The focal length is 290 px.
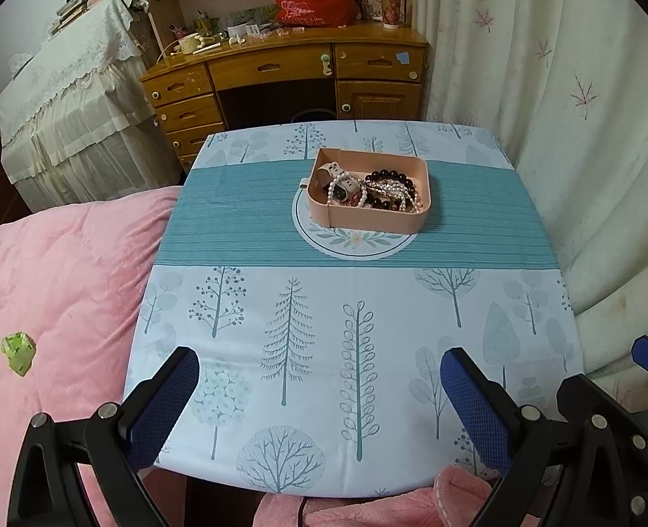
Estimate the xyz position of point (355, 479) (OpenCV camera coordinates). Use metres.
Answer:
(0.036, 0.234, 0.247)

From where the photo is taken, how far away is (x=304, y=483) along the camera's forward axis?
24.8 cm

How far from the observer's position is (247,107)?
1230 millimetres

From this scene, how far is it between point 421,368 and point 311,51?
104.2 centimetres

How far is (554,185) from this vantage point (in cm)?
36.3

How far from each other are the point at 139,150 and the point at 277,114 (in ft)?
2.404

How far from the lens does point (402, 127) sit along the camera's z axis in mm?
549

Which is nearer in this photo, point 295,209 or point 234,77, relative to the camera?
point 295,209

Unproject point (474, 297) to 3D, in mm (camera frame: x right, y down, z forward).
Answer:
(202, 44, 347)

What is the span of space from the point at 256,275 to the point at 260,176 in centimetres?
20.4

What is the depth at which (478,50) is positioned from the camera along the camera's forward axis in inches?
19.75

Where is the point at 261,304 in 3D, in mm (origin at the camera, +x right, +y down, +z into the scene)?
(-82, 54, 366)

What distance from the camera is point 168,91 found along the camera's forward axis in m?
0.939

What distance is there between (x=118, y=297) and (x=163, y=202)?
0.277 metres

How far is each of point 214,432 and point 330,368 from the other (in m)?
0.163

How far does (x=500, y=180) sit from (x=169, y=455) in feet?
2.261

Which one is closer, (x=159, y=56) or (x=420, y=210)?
(x=420, y=210)

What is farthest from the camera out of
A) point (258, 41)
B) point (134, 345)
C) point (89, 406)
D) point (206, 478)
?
point (258, 41)

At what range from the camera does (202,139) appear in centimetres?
118.6

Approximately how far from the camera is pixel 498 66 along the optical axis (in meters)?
0.466

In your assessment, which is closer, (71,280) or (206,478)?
(206,478)

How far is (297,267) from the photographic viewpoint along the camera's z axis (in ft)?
1.285

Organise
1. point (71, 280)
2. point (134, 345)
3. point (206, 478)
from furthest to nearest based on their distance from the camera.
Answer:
point (71, 280), point (134, 345), point (206, 478)
